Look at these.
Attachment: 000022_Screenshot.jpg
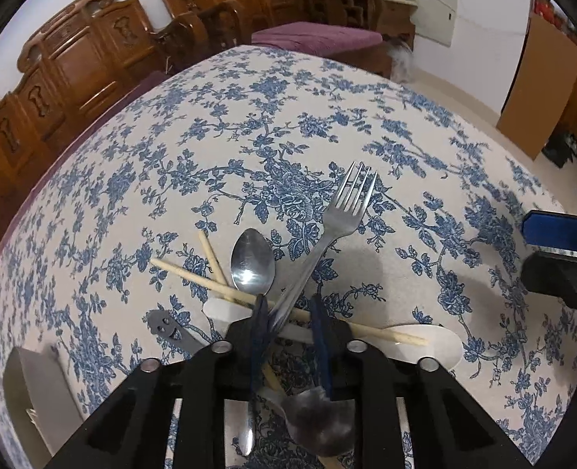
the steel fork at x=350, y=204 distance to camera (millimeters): 172
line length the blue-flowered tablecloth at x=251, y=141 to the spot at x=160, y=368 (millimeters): 209
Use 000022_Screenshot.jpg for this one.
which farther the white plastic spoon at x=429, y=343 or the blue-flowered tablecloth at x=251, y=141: blue-flowered tablecloth
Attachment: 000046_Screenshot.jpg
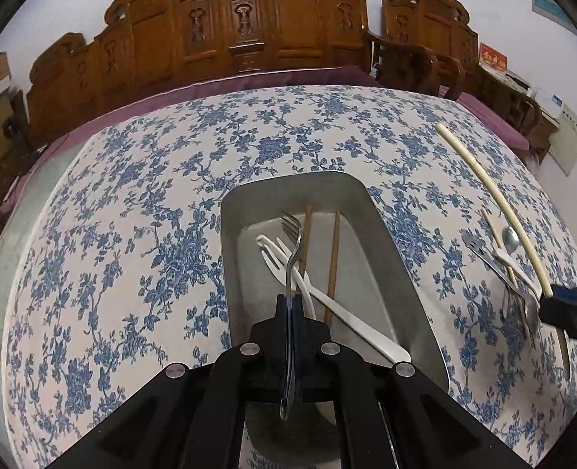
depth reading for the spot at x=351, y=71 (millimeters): 897
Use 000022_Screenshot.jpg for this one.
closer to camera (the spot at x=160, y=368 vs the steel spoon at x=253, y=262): spot at x=160, y=368
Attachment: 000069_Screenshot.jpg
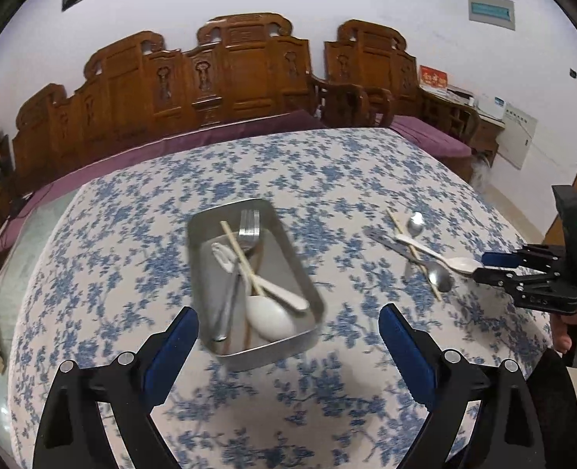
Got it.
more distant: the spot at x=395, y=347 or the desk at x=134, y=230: desk at x=134, y=230
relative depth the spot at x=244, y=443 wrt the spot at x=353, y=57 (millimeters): -974
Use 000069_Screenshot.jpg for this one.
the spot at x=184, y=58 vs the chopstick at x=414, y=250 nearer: chopstick at x=414, y=250
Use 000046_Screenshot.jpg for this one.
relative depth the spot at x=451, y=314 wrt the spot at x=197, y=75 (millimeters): -720
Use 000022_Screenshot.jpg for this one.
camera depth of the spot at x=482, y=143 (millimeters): 195
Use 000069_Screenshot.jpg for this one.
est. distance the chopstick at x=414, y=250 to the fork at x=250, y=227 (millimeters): 248
